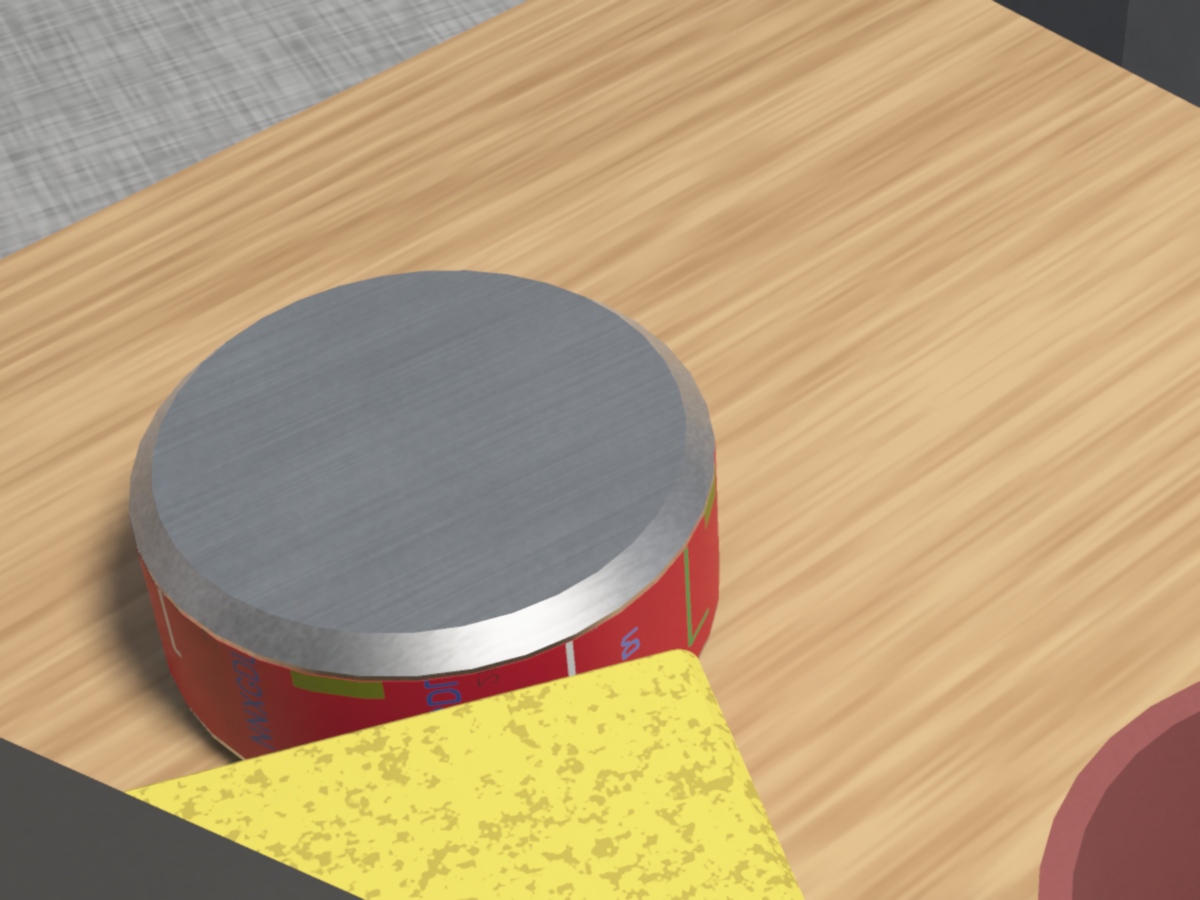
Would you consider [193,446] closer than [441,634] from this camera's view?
No

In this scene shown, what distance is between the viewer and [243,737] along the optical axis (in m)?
0.334

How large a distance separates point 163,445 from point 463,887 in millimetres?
92

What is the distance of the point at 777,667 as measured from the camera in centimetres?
35.1

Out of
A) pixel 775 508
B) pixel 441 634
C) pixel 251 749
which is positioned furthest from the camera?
pixel 775 508

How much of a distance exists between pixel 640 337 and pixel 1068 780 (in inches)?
3.53

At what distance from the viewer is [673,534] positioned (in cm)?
32.7

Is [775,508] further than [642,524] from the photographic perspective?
Yes

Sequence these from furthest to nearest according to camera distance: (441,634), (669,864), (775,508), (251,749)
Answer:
1. (775,508)
2. (251,749)
3. (441,634)
4. (669,864)

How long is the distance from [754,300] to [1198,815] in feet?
0.629

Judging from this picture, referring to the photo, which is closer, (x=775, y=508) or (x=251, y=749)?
(x=251, y=749)

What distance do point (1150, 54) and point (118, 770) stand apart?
3.459ft

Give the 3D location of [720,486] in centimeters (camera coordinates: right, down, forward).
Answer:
(1.9, 0.6, 38.0)

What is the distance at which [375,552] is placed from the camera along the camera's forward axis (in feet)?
1.062

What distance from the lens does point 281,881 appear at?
0.583ft

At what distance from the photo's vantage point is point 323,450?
1.114 ft

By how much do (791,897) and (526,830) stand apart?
0.034 metres

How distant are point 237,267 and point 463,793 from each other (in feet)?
0.534

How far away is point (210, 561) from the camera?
0.324 m

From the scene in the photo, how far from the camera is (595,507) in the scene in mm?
328

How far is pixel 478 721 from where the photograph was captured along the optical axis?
303mm

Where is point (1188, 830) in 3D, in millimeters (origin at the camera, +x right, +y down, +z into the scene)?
(59, 38, 236)

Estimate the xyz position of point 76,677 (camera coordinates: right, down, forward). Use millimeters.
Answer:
(-79, 34, 358)
